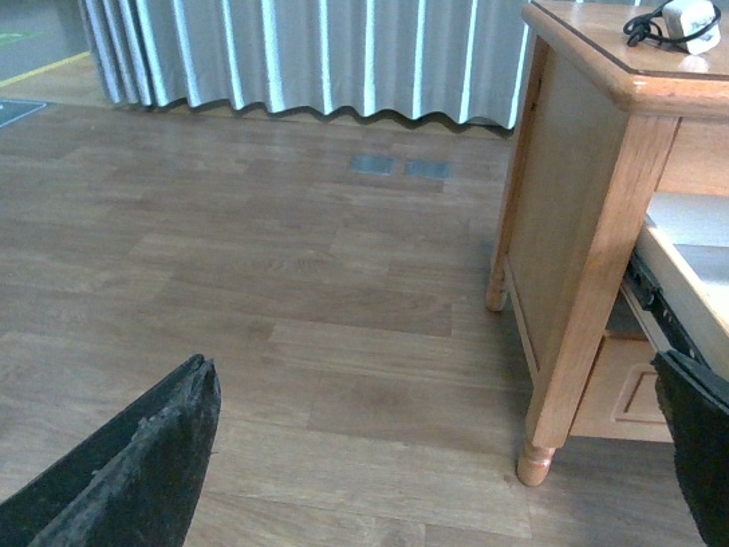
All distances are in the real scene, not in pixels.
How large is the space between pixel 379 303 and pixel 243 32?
4.015 ft

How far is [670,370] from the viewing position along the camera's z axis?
91 mm

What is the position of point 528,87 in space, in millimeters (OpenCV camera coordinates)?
(224, -254, 720)

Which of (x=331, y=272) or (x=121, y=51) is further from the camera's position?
(x=121, y=51)

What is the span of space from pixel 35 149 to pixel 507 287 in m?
1.49

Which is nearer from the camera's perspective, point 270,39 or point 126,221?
point 126,221

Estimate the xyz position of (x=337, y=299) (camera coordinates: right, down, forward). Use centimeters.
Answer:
(-5.1, 4.9, 101.1)

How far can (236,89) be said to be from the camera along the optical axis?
1873mm

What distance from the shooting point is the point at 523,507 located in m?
0.65

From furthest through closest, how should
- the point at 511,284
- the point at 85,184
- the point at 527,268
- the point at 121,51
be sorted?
the point at 121,51, the point at 85,184, the point at 511,284, the point at 527,268

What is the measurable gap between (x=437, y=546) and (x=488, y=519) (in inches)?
2.88

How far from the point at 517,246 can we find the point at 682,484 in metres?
0.76

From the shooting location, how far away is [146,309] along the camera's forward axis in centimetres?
97.9

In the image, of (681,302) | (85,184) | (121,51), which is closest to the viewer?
(681,302)

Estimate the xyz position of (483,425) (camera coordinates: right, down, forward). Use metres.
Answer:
(0.169, 0.217, 0.758)

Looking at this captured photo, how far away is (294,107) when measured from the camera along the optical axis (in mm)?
1953

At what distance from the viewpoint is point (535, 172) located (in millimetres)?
709

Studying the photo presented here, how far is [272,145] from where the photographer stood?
1.70 metres

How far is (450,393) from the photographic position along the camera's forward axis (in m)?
0.81

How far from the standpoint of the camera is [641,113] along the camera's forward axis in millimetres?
381

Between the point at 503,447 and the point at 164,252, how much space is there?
31.32 inches

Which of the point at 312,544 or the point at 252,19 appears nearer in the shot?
the point at 312,544

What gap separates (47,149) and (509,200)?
4.748 ft
